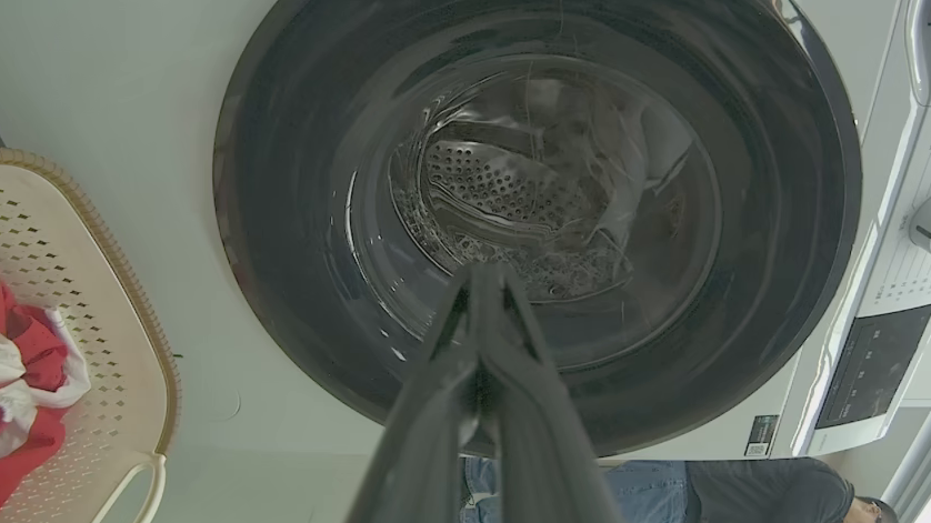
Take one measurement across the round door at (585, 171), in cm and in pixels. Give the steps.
Actual size ≈ 44.5 cm
Edge pixels: (219, 121), (858, 210)
Size in the image = √((858 - 219)² + (210 - 121)²) = 645 px
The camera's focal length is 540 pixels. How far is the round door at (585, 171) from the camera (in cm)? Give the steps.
Distance = focal length · actual size / size in the image = 540 · 44.5 / 645 = 37.3 cm
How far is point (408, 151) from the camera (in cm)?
44.6
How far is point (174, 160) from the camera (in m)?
0.430
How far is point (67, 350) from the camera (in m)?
0.453
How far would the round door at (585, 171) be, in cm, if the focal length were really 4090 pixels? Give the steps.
Distance = focal length · actual size / size in the image = 4090 · 44.5 / 645 = 282.2 cm
